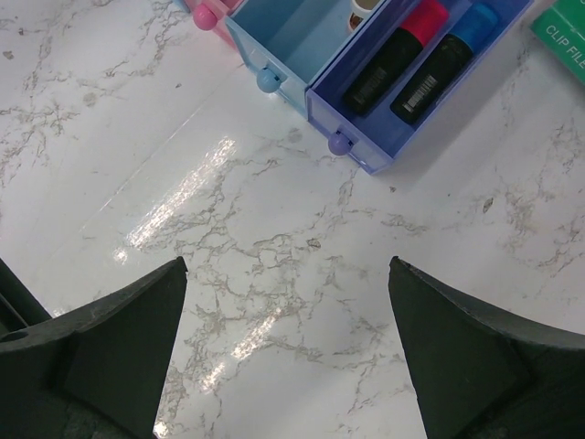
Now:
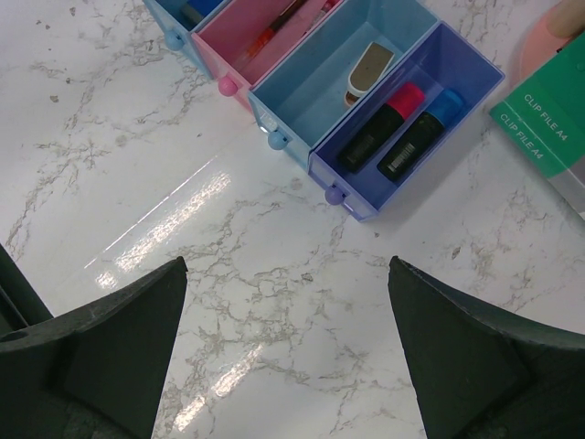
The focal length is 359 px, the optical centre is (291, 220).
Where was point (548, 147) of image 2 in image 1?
out of view
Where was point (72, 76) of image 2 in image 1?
[25, 25]
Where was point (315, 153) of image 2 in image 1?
[313, 90]
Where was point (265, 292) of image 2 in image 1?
[267, 262]
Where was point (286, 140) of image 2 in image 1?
[279, 79]
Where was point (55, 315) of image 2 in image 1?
[40, 300]
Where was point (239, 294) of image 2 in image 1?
[237, 266]
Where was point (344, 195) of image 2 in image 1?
[351, 142]
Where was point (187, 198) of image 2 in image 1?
[171, 161]
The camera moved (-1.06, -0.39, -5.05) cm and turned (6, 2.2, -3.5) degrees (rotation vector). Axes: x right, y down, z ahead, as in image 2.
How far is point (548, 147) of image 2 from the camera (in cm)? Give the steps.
In image 1: out of view, so can't triangulate
Estimated depth ≈ 31.8 cm
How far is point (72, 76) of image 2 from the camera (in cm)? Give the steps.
In image 1: (25, 25)
Lens distortion: small
Without the rotation = (25, 25) rotated by (-6, -2.2, 3.5) degrees = (29, 51)
Disparity in x = 29 - 72 = -43 px
Pixels from centre = 29 - 291 = -262 px
Depth = (focal length · move right - pixels from centre · move ahead) / disparity = (359 · (-1.06) - (-262) · (-5.05)) / (-43) = (-380.54 - 1323.1) / (-43) = -1703.64 / (-43) = 39.6 cm
